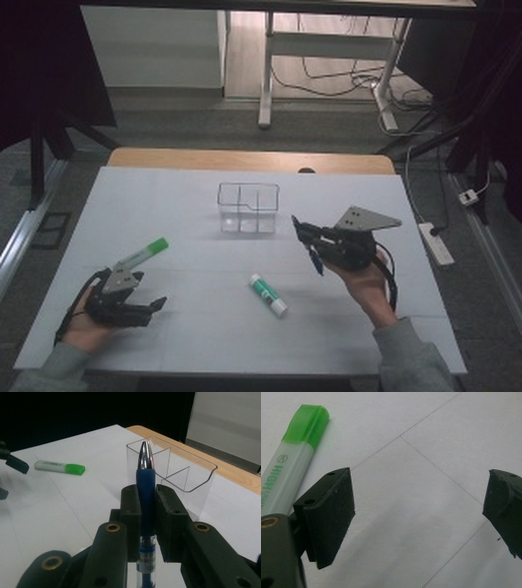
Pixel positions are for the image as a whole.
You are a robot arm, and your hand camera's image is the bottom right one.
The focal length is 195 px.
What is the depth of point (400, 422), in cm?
16.5
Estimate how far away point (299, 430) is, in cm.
14.6
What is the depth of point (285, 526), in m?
0.070
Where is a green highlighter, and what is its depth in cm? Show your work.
Location: (279, 482)
Endpoints: (265, 472), (298, 490)
Size in pixels = √((298 − 265)² + (490 − 472)²) = 38 px
True size ≈ 2.4 cm
Distance from the camera = focal length × true size ÷ size in pixels = 195 × 2.4 ÷ 38 = 12.3 cm
